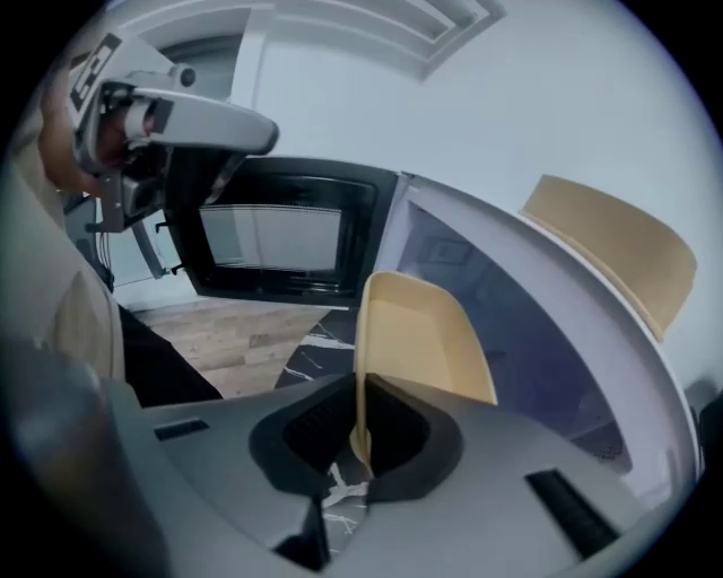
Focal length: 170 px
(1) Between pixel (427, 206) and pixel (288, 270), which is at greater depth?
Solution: Pixel (288, 270)
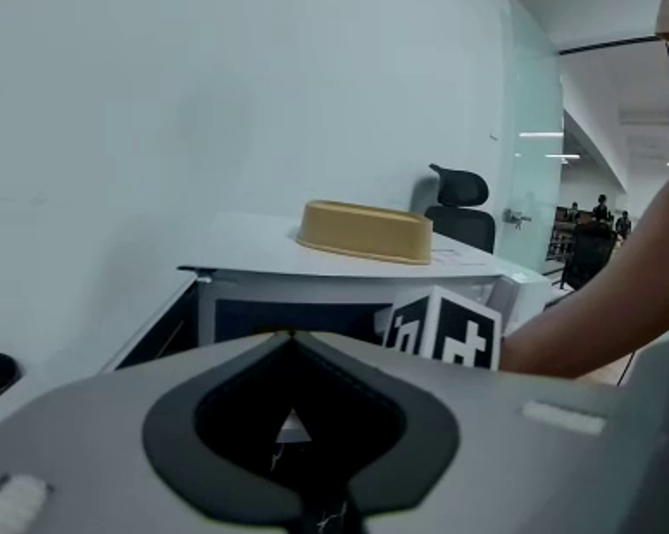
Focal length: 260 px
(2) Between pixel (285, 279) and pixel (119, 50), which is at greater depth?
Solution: Pixel (119, 50)
